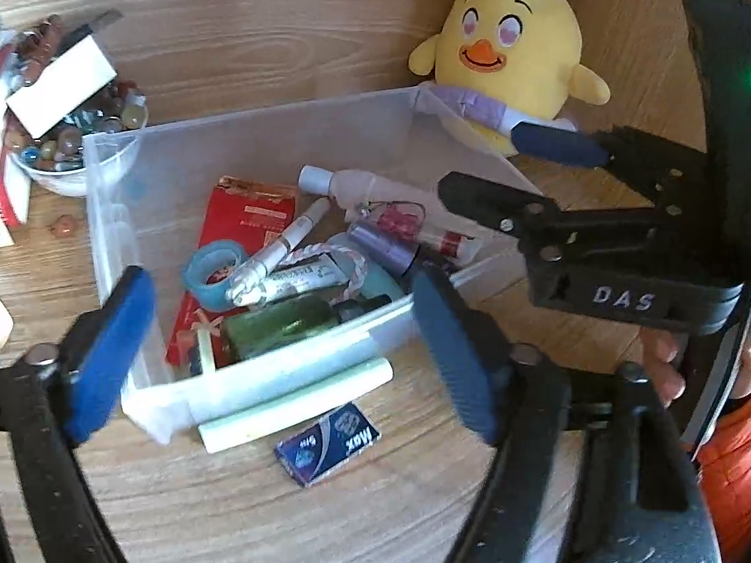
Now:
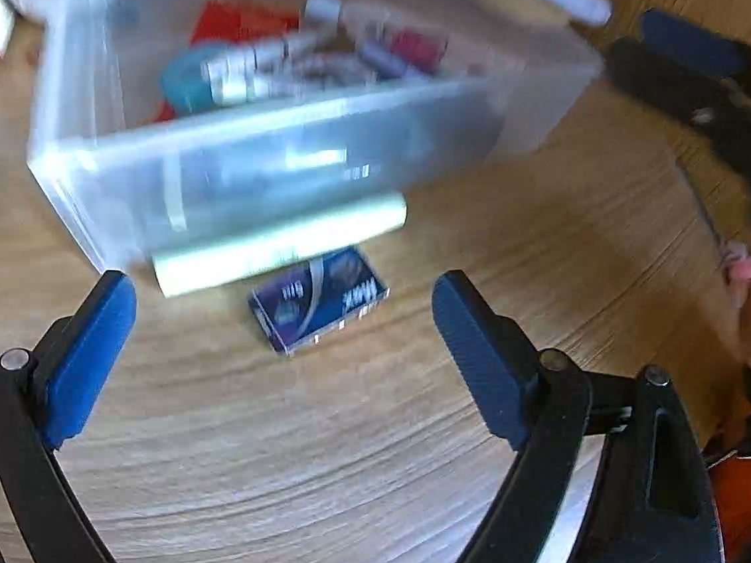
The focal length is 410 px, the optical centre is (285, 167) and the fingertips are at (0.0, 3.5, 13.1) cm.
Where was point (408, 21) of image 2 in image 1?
[391, 189]
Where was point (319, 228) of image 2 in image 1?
[325, 391]
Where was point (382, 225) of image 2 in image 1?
[374, 383]
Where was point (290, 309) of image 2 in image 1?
[307, 455]
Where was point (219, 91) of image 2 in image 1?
[238, 297]
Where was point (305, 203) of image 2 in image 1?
[314, 375]
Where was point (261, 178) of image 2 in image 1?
[279, 368]
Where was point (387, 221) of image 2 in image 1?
[377, 380]
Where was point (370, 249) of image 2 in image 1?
[365, 402]
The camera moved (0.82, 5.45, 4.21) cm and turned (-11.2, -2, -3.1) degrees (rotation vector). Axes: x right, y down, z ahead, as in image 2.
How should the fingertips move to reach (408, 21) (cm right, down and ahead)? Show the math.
Same point in image 1: (391, 189)
Lens distortion: too large to triangulate
Depth ≈ 23.4 cm
Right of the camera ≈ 7.6 cm
Down from the camera ≈ -9.0 cm
From the fingertips = (right, down, depth) - fingertips = (7.6, -9.0, 23.4) - (0.0, 3.5, 13.1) = (7.6, -12.5, 10.3) cm
Between the fingers? no
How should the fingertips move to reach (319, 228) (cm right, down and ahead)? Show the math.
Same point in image 1: (325, 391)
Lens distortion: too large to triangulate
Depth ≈ 16.1 cm
Right of the camera = (x - centre x) * depth / focal length = (319 - 285) * 16.1 / 410 = 1.3 cm
Down from the camera = (y - centre y) * depth / focal length = (228 - 167) * 16.1 / 410 = 2.4 cm
From the fingertips = (right, down, depth) - fingertips = (1.3, 2.4, 16.1) - (0.0, 3.5, 13.1) = (1.3, -1.1, 3.0) cm
Between the fingers? no
